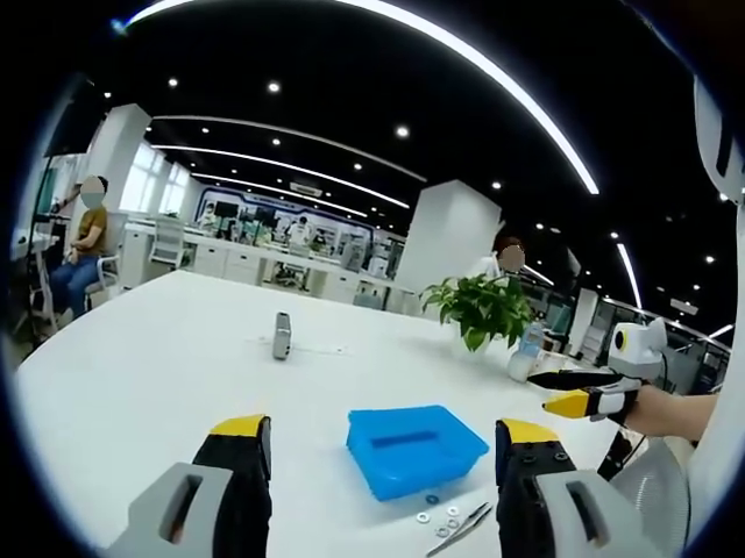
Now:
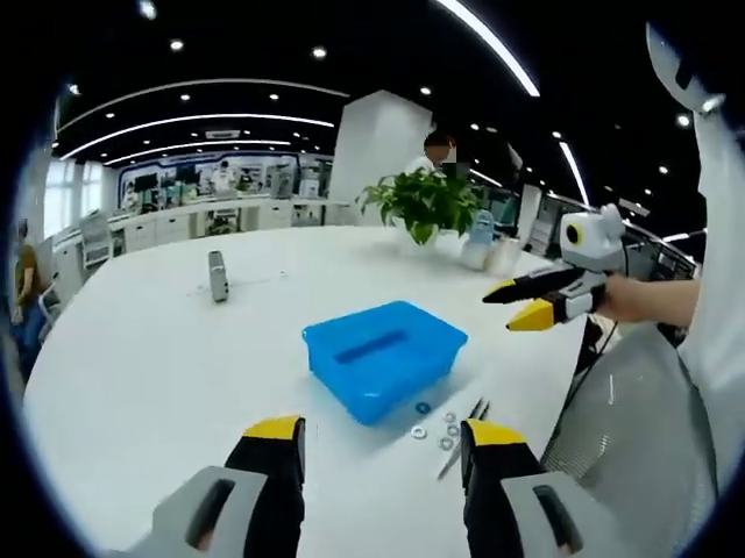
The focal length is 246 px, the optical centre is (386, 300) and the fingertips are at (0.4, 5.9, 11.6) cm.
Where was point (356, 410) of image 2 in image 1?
[376, 487]
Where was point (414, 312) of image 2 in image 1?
[449, 418]
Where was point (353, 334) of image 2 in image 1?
[391, 425]
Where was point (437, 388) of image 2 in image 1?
[448, 487]
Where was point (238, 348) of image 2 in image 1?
[287, 407]
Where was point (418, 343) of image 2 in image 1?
[444, 445]
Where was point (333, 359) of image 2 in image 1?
[368, 442]
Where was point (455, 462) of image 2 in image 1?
[445, 548]
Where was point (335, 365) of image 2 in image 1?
[369, 447]
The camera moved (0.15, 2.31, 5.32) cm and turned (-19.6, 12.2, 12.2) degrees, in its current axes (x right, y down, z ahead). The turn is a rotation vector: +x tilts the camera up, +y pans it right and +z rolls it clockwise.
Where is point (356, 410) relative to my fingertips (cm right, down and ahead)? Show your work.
In image 1: (376, 487)
Lens distortion: too large to triangulate
Depth ≈ 20.8 cm
Right of the camera ≈ -2.7 cm
Down from the camera ≈ 10.1 cm
Offset = (right, down, depth) - fingertips = (-2.7, 10.1, 20.8) - (0.4, 5.9, 11.6) = (-3.1, 4.2, 9.2) cm
Would closing now pinch that exact spot? no
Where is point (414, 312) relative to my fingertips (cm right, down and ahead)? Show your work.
In image 1: (449, 418)
Lens distortion: too large to triangulate
Depth ≈ 34.8 cm
Right of the camera = (x - centre x) * depth / focal length = (414 - 386) * 34.8 / 246 = 4.0 cm
Down from the camera = (y - centre y) * depth / focal length = (312 - 300) * 34.8 / 246 = 1.7 cm
Offset = (right, down, depth) - fingertips = (4.0, 1.7, 34.8) - (0.4, 5.9, 11.6) = (3.6, -4.2, 23.2) cm
Would closing now pinch that exact spot? no
